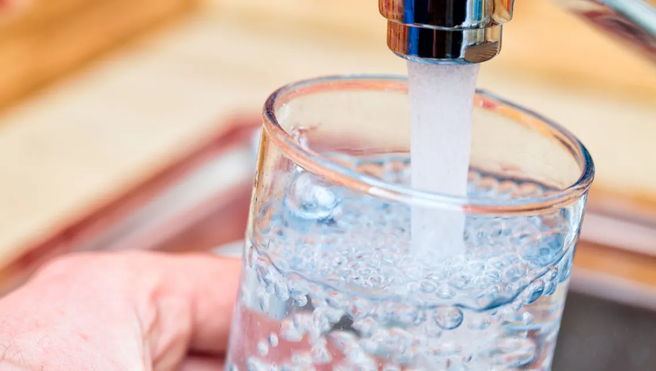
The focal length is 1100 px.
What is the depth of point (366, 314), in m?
0.241
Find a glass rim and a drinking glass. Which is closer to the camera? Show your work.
Glass rim: at (409, 192), depth: about 22.9 cm
Drinking glass: at (369, 246), depth: about 26.7 cm
Depths: 22.9 < 26.7
Answer: glass rim
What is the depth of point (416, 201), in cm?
23.0
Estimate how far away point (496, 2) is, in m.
0.236
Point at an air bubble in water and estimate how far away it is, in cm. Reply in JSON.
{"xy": [312, 198], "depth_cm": 25.5}
